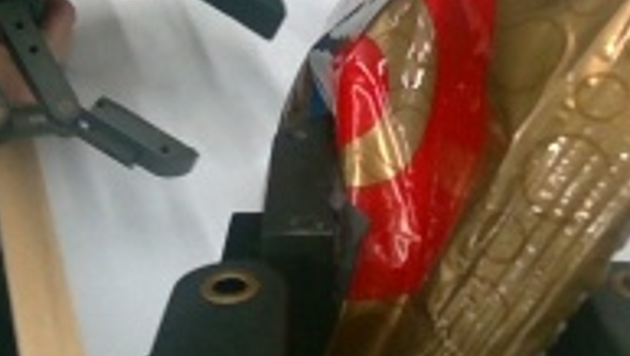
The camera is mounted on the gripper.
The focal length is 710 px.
Which is closer: the surface at <275, 47>, the surface at <442, 14>?
the surface at <442, 14>
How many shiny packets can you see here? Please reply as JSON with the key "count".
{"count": 1}
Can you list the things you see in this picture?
There is a shiny gold and red packet, dark gripper or mechanical parts, a pale surface, and a light wood-coloured strip at the left edge.
I need to know which is nearer the camera, the foil at <553, 151> or the surface at <171, 47>.
the foil at <553, 151>
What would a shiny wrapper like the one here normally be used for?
It is normally used to package and protect a product, such as food.
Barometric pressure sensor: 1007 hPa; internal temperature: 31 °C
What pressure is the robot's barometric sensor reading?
1007 hPa
Estimate depth: the surface at <161, 161>. No need to be exact.
24 centimetres
